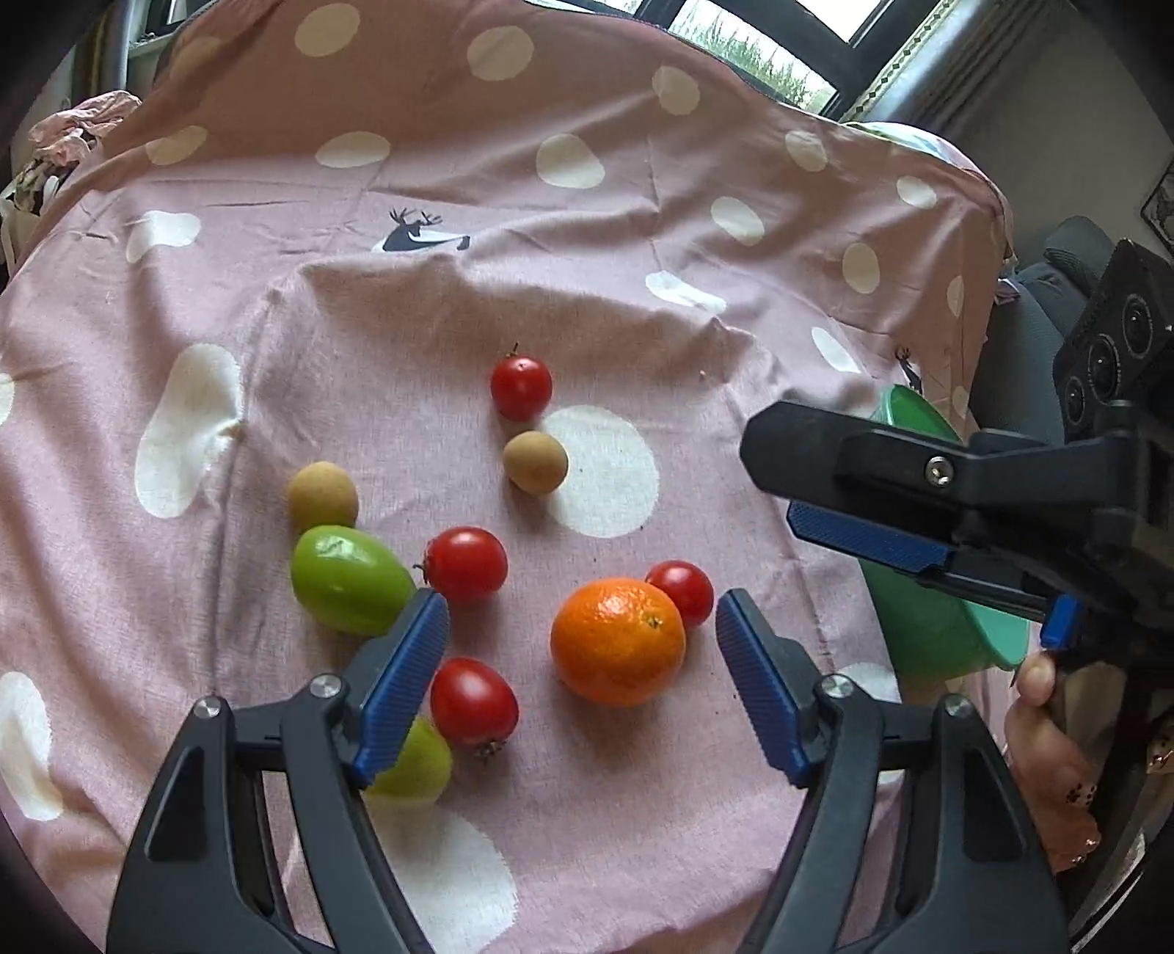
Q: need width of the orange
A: 1.8 inches
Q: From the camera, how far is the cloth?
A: 9.4 inches
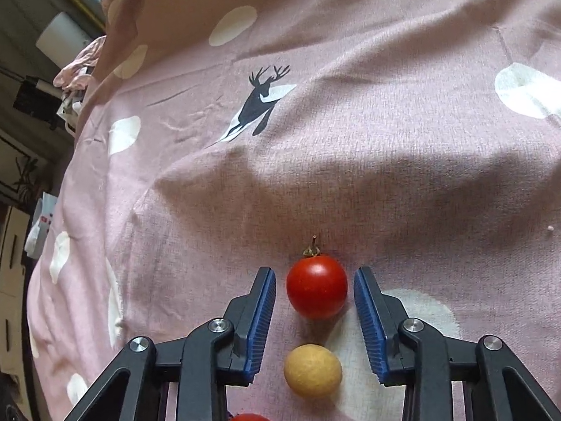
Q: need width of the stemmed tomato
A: 1.1 inches
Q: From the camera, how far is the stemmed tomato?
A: 4.3 inches
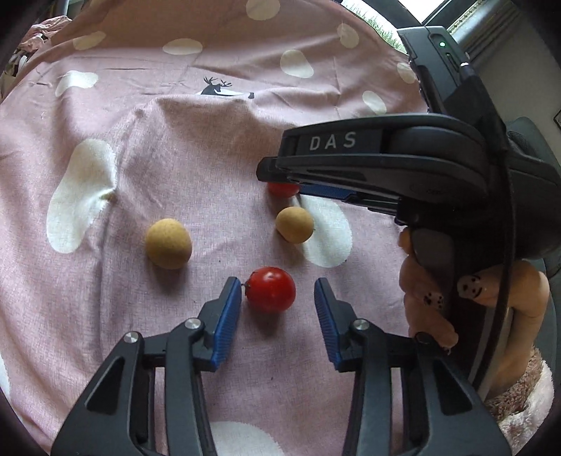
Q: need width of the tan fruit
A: 1.1 inches
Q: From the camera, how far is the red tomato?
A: 4.3 inches
